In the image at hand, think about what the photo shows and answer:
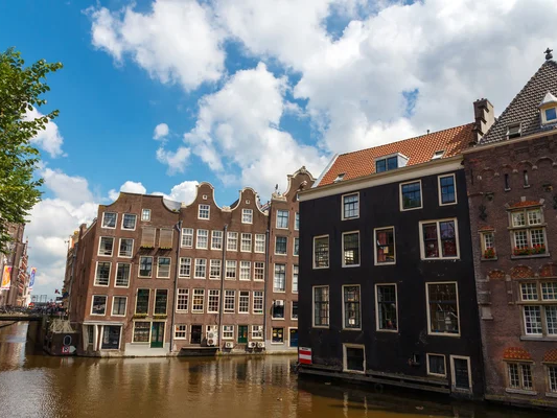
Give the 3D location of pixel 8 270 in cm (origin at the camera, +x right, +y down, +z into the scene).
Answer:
(-4782, 1086, 7579)

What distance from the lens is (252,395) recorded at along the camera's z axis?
22074 millimetres

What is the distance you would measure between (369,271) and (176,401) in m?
12.9

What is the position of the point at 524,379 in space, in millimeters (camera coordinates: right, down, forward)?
(11246, 7826, 18928)

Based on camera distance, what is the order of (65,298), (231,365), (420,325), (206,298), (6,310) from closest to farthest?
(420,325) < (231,365) < (206,298) < (65,298) < (6,310)

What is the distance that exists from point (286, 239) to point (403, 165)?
2278cm

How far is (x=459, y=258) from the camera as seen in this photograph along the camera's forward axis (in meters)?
22.0

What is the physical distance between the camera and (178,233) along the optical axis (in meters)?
43.5

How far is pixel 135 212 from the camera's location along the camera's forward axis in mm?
42865

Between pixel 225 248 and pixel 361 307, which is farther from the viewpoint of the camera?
pixel 225 248

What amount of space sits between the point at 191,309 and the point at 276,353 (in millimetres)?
9895

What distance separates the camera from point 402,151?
27.9m

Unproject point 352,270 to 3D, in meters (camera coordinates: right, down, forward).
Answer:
(4.69, 3.86, 26.37)

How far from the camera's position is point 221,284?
1721 inches

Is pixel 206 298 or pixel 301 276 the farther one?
pixel 206 298

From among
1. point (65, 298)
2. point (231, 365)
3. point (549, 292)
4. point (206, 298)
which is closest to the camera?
point (549, 292)

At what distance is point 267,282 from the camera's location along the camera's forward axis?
45.2 meters

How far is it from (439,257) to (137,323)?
97.1 feet

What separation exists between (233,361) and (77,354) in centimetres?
1488

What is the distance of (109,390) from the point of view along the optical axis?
76.2ft

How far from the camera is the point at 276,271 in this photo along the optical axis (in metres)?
45.8

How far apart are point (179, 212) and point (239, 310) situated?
474 inches

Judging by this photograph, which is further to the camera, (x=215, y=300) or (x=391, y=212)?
(x=215, y=300)
